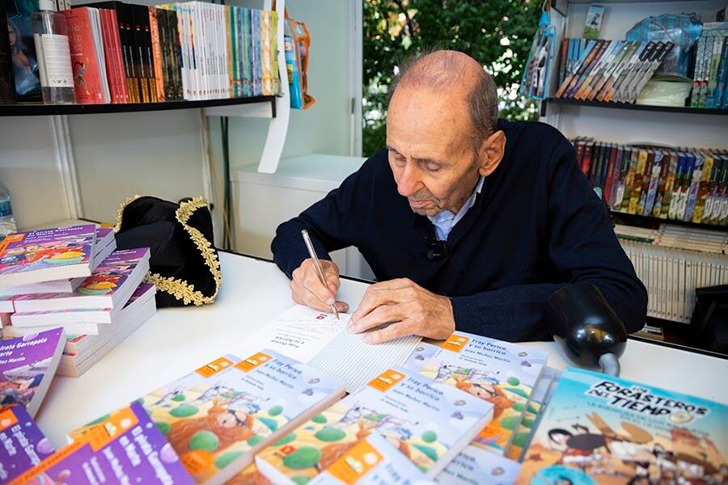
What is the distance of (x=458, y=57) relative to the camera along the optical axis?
3.43 feet

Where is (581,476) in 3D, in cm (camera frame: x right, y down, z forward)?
(21, 23, 51)

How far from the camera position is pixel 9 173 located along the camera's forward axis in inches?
59.3

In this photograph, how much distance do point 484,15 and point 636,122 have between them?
3.22ft

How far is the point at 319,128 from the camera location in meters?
2.93

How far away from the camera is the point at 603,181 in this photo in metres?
2.43

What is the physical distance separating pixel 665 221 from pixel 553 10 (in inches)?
43.4

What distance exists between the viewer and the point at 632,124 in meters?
2.52

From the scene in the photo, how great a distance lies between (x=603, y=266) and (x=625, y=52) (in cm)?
156

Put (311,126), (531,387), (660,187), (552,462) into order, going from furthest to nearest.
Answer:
(311,126)
(660,187)
(531,387)
(552,462)

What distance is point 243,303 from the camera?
113 centimetres

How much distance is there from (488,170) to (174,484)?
902mm

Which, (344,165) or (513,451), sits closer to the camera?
(513,451)

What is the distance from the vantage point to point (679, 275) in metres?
2.39

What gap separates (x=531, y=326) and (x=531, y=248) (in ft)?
1.01

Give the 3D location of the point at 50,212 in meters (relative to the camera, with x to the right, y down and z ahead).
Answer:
(-0.99, -0.09, 1.64)

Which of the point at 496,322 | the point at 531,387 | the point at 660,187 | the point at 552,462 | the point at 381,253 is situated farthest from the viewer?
the point at 660,187

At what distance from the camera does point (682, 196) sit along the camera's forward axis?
2.29 metres

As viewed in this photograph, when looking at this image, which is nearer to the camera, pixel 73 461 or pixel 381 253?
pixel 73 461

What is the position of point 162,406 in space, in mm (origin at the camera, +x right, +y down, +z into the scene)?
(-252, 207, 653)

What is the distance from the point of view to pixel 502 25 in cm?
281

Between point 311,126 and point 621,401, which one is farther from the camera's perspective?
point 311,126

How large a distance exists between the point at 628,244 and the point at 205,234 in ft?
6.59
